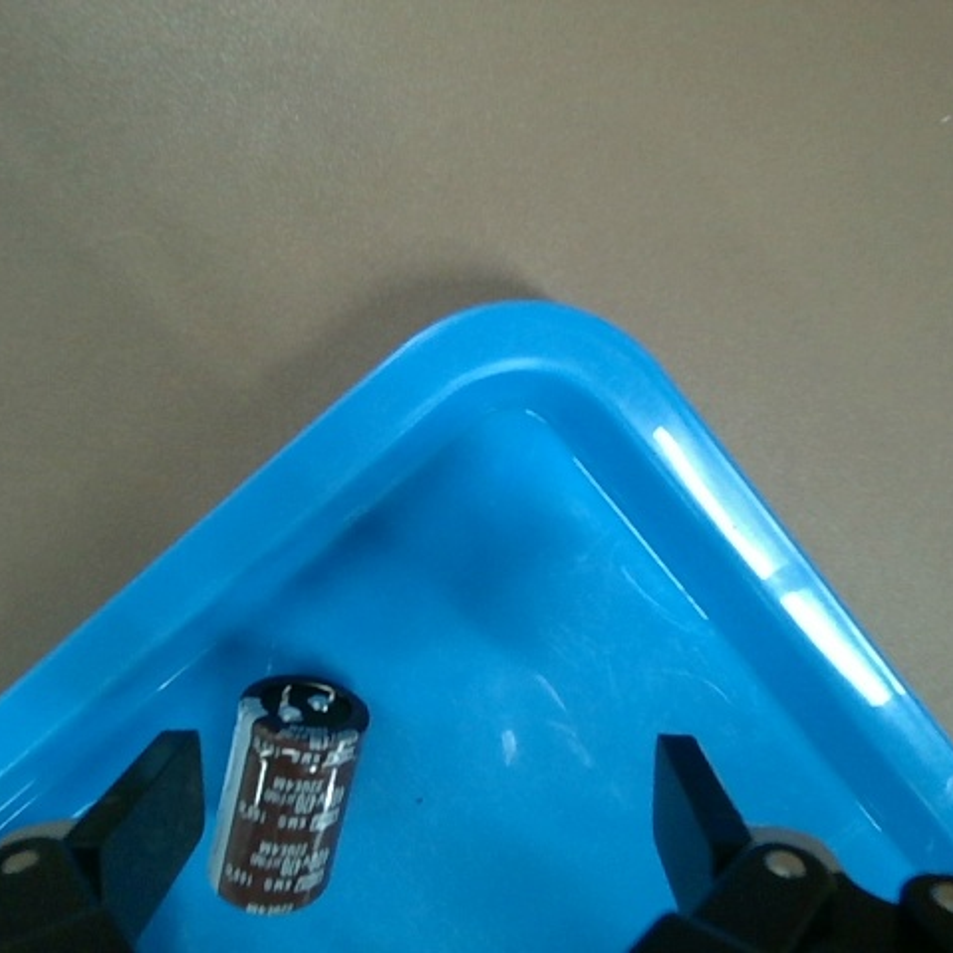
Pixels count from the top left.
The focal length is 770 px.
- the blue tray located at (491, 348) distance (gripper tips): 91 mm
- gripper-frame offset to the dark brown capacitor located at (288, 795): Left 31 mm, down 6 mm and forward 3 mm
